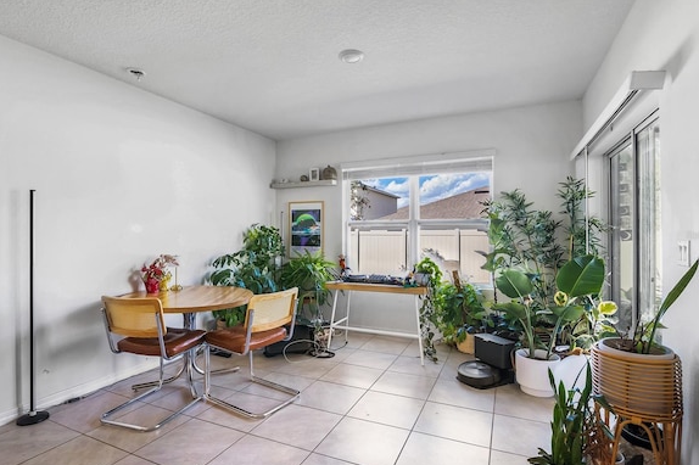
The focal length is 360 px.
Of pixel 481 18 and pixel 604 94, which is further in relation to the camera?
pixel 604 94

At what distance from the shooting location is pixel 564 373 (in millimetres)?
2650

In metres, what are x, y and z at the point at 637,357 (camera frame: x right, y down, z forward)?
(1.11, 0.48, 1.42)

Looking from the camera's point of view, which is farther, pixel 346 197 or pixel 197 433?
pixel 346 197

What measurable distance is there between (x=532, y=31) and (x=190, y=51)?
7.62ft

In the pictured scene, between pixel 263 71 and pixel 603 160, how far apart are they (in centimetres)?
297

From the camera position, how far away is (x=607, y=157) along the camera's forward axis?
3157 millimetres

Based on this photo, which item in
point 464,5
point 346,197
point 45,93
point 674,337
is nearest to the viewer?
point 674,337

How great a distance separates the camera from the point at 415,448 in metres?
2.08

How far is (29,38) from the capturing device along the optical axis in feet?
7.79

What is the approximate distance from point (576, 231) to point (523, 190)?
664mm

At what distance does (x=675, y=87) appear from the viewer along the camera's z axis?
1.60 metres

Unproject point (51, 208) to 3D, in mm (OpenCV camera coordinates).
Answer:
(-2169, -172, 2575)

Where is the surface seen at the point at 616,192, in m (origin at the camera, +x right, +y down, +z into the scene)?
(2.16, -0.32, 3.00)

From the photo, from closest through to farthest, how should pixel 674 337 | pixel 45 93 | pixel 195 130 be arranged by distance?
pixel 674 337, pixel 45 93, pixel 195 130

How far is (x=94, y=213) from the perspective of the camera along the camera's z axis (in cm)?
284

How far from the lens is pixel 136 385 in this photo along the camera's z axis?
292 cm

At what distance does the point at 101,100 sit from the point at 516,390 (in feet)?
13.3

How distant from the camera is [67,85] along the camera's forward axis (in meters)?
2.67

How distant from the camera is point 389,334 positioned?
4291mm

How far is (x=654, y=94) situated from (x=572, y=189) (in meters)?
1.71

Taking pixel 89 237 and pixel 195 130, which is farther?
pixel 195 130

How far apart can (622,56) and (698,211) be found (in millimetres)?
1397
